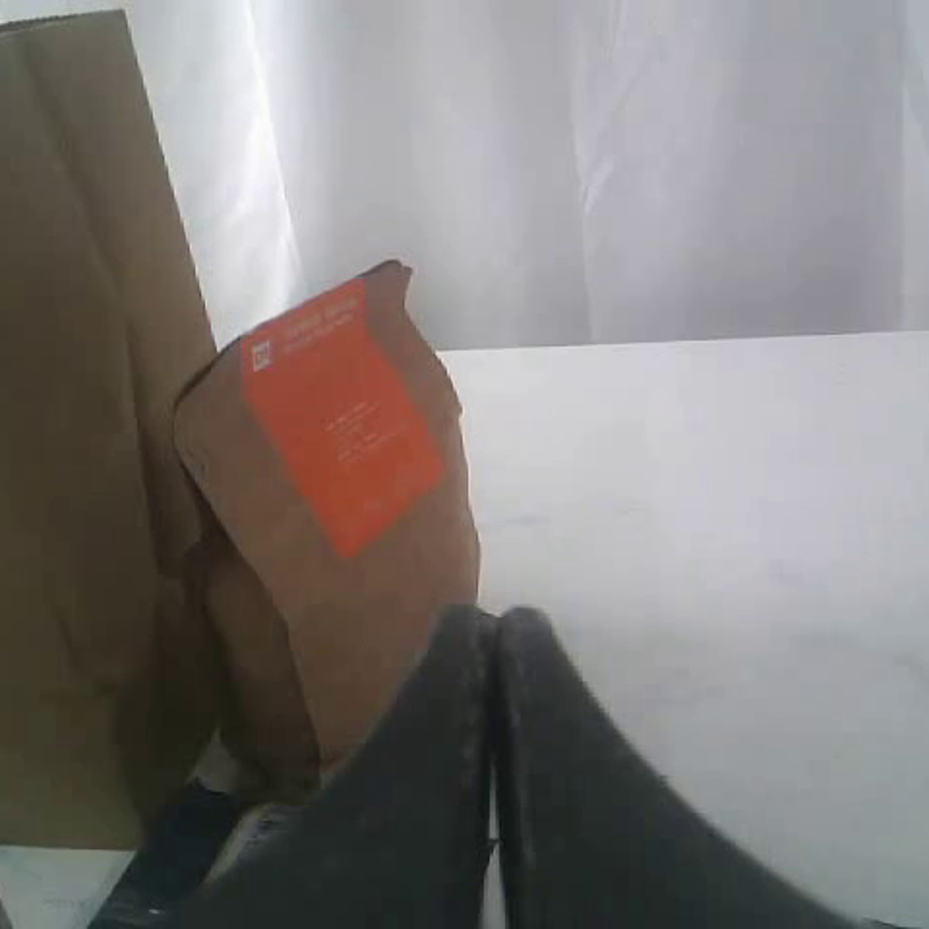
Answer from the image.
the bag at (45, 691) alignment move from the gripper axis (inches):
left by 5.9, down by 5.0
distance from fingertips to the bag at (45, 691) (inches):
10.5
